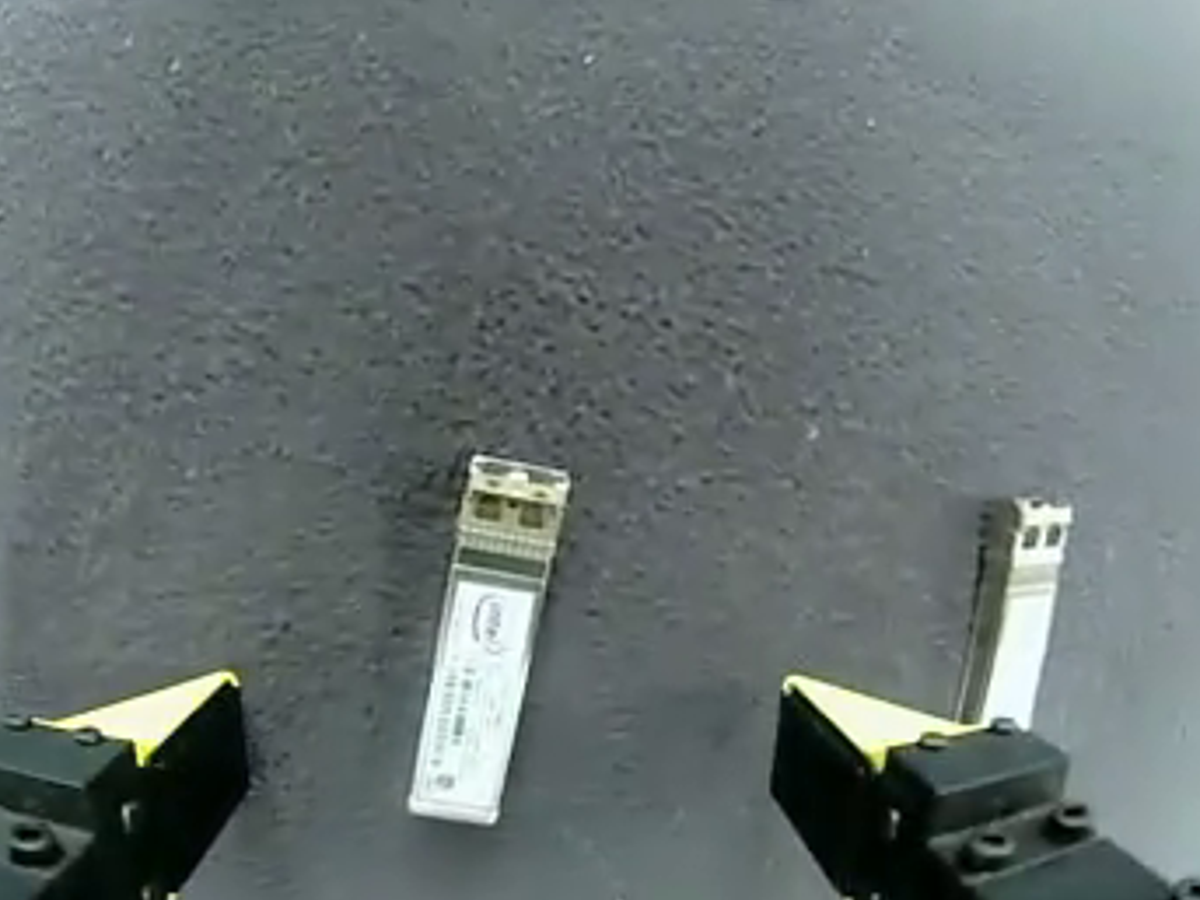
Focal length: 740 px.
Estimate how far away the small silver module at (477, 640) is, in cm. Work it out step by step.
Actual span ~ 1.3 cm
Endpoints: (438, 632), (530, 651)
Apparent span = sqrt((530 - 438)**2 + (651 - 632)**2) = 94 px
Distance = focal length * actual span / apparent span = 740 * 1.3 / 94 = 10.2 cm
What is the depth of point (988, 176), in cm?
11.5
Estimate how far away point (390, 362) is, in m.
0.108
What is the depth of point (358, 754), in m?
0.105
